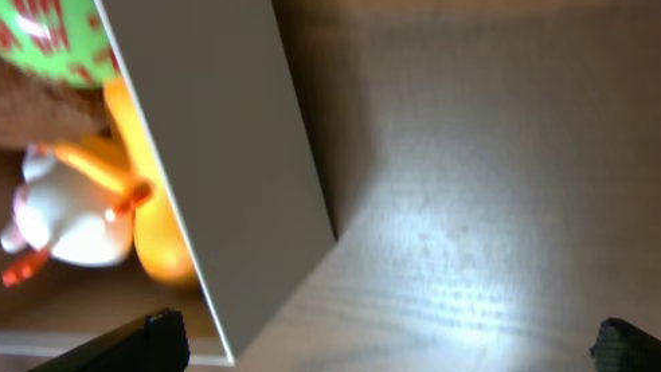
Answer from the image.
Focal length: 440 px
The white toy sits 20.4 cm from the camera.
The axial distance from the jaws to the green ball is 8.0 cm.
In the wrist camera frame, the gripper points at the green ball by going up.
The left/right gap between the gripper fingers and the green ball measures 11.7 cm left.
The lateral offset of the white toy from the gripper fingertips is 15.3 cm left.
